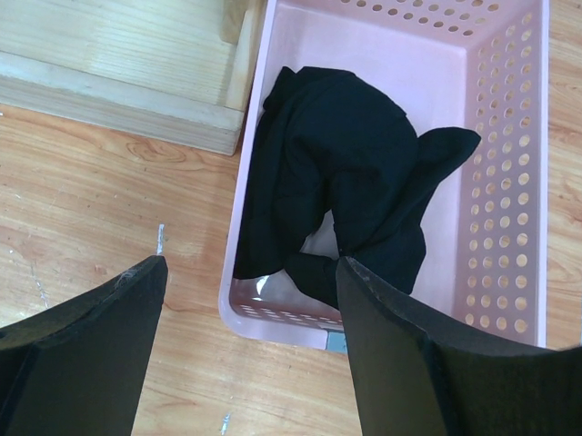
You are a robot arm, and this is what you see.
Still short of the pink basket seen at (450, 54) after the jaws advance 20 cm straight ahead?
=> yes
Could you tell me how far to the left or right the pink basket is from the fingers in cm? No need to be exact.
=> right: 18 cm
